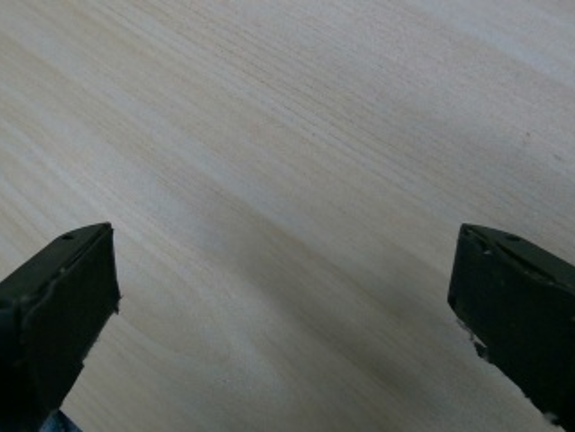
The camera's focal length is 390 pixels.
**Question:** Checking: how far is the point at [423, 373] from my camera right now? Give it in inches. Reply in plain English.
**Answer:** The point at [423, 373] sits 5.4 in from the camera.

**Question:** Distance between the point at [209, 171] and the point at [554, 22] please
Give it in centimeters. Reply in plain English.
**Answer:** From the point at [209, 171] to the point at [554, 22] it is 12.6 cm.

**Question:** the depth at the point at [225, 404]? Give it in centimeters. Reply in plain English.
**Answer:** The distance from the camera to the point at [225, 404] is 14.7 cm.

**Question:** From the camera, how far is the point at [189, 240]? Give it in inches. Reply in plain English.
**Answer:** The depth of the point at [189, 240] is 5.9 in.

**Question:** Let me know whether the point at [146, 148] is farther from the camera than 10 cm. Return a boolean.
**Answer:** true

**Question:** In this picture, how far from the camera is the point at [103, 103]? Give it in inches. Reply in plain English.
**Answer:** The distance between the lens and the point at [103, 103] is 6.1 in.

